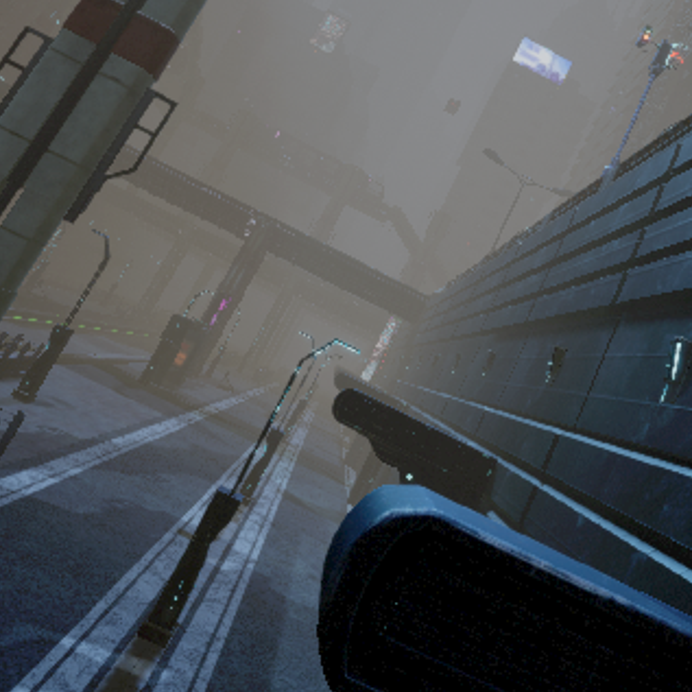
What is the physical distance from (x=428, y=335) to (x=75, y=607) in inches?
1110

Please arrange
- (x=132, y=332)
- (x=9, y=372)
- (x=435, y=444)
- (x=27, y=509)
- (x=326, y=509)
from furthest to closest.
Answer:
(x=132, y=332), (x=326, y=509), (x=9, y=372), (x=27, y=509), (x=435, y=444)

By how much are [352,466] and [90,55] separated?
3274 cm

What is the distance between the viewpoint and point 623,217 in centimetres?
1368

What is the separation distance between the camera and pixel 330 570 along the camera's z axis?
9.57 ft

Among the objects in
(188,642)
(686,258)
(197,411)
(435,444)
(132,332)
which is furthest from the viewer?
(132,332)

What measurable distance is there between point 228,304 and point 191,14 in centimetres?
3328

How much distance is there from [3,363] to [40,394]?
1667 millimetres

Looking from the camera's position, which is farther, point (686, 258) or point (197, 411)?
point (197, 411)

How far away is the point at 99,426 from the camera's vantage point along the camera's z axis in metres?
25.7

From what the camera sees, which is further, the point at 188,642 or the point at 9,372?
the point at 9,372

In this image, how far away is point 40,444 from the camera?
20.8 meters

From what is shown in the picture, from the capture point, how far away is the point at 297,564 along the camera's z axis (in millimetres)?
20773

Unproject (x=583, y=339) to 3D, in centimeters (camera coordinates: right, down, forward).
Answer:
(478, -17, 1351)

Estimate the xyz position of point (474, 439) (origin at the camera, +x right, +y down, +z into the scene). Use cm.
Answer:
(350, 235, 1874)

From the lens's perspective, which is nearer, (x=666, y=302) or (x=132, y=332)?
(x=666, y=302)

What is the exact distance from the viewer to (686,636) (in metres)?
2.83

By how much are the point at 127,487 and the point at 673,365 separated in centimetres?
1556

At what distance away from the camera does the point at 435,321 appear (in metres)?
39.2

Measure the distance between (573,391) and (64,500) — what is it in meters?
11.6

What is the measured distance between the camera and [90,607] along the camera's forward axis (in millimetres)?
13222

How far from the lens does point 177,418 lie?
3404cm

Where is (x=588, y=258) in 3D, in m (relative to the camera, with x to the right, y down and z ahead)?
(5.45, -1.98, 14.89)
